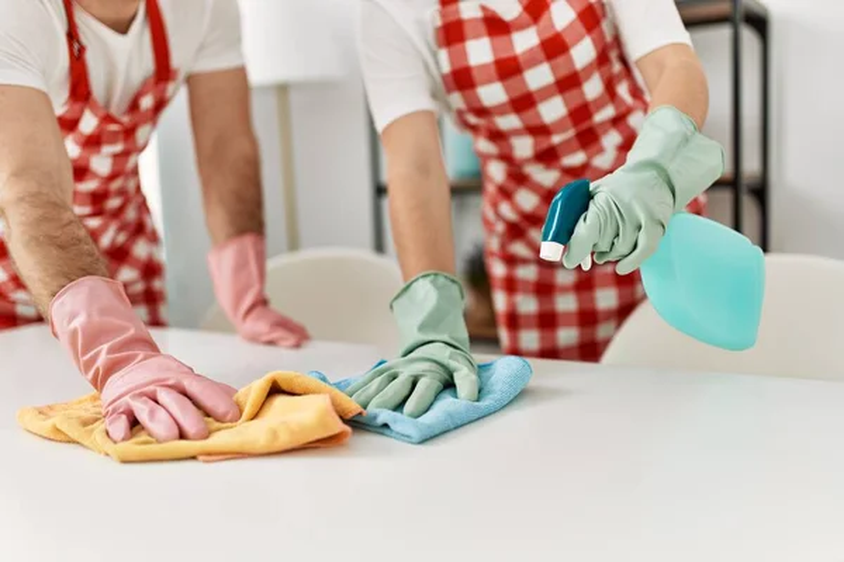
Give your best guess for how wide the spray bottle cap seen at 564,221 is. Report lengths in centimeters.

3.0 centimeters

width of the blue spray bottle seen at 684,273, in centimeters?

11.6 centimeters

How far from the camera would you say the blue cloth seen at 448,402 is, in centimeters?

152.1 centimeters

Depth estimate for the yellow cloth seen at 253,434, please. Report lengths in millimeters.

1439 millimeters

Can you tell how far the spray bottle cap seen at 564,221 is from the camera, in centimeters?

142.9 centimeters

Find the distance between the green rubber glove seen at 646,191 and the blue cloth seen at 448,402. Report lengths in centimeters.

30.4 centimeters

